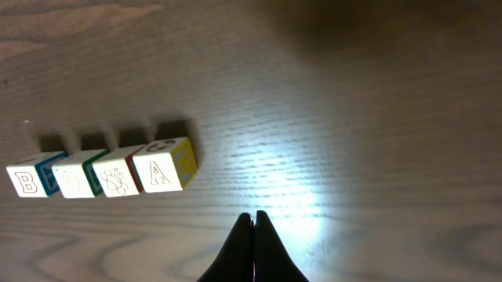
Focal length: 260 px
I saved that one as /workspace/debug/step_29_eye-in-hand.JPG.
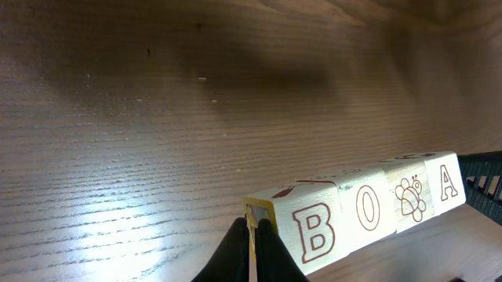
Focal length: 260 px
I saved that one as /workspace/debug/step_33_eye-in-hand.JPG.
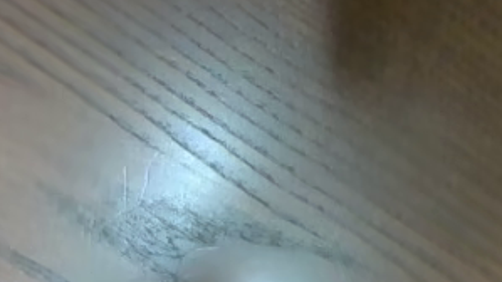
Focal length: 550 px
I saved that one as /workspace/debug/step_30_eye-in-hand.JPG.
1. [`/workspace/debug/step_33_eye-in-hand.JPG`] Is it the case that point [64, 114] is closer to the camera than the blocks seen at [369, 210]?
No
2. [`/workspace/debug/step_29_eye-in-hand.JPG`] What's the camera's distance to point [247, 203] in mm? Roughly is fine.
About 203 mm
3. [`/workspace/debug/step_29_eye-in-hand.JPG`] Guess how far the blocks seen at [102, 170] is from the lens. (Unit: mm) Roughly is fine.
About 184 mm
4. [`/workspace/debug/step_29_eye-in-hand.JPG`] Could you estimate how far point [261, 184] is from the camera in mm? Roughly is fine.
About 194 mm
